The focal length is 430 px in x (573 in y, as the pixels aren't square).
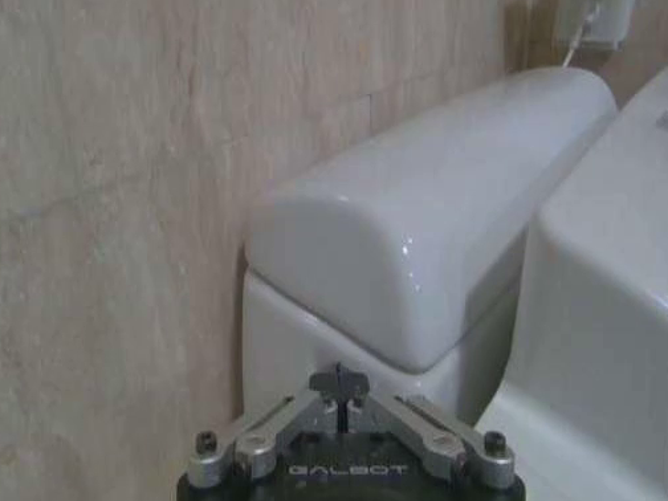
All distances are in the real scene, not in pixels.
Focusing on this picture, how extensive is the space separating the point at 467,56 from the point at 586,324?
47.8cm

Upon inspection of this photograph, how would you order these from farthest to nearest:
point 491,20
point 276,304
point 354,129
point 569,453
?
point 491,20 > point 354,129 > point 276,304 > point 569,453

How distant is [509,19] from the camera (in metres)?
0.70

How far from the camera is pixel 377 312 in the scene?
233 millimetres

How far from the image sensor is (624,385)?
0.18 metres

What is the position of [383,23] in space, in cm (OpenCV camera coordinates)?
(5.0, -17.5, 44.2)

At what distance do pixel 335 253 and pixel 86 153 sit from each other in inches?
5.88

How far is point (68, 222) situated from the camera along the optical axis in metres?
0.24

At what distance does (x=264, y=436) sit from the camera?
128 millimetres

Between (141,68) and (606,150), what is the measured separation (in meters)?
0.28

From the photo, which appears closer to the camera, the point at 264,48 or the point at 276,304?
the point at 276,304

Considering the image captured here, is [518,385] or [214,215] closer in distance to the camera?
[518,385]

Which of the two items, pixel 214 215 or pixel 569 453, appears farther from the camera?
pixel 214 215

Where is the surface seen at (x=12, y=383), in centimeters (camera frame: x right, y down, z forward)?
(-17.6, 5.5, 22.9)

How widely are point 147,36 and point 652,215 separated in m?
0.28

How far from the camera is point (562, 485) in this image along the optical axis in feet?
0.60

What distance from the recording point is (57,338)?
243 millimetres

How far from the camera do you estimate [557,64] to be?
0.74m

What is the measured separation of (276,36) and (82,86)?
15.0 centimetres

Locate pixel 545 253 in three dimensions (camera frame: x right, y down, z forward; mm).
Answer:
(95, 1, 195)

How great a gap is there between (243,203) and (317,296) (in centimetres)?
10.7

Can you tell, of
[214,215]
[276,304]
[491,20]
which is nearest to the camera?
[276,304]

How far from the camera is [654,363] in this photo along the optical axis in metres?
0.17
